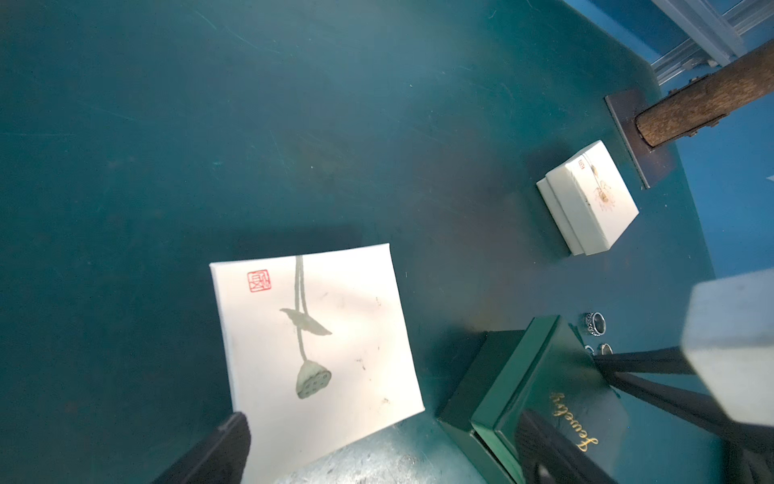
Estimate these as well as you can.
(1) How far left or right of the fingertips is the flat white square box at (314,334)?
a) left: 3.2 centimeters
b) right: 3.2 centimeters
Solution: a
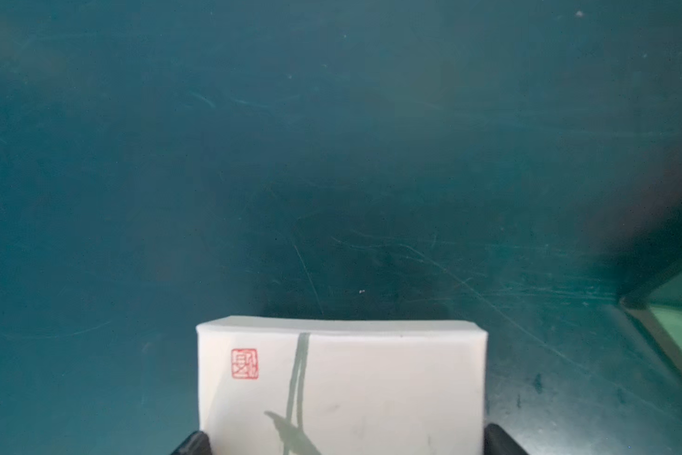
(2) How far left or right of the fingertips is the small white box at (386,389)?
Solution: Right: 1.1 centimeters
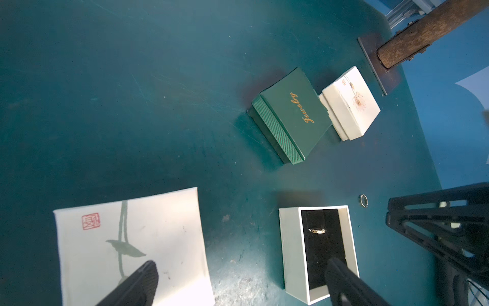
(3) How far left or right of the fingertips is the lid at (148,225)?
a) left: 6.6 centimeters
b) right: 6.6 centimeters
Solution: a
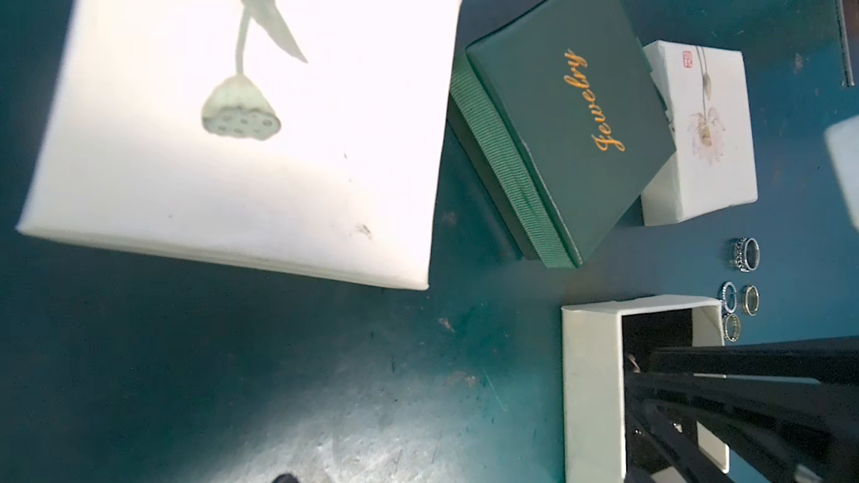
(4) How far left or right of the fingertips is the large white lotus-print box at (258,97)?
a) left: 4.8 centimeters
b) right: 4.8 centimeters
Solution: a
